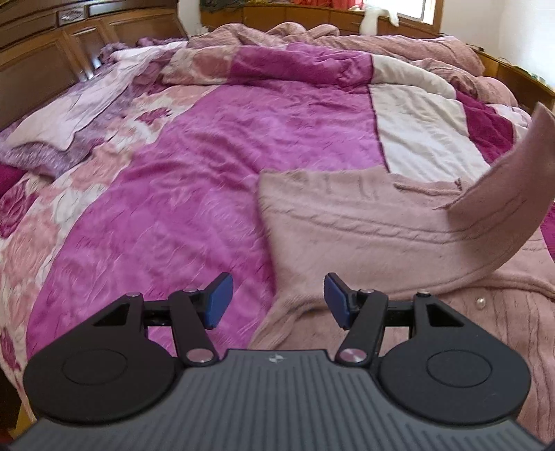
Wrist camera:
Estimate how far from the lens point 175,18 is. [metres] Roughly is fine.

Its depth is about 1.30 m.

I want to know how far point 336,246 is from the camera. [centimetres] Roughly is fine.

About 24 cm from the camera.

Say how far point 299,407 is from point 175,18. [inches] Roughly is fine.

About 80 in apart.

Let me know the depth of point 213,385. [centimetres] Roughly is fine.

I'd say 5 cm.

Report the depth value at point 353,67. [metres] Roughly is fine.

Its depth is about 0.61 m.

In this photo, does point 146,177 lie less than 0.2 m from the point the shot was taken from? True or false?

false

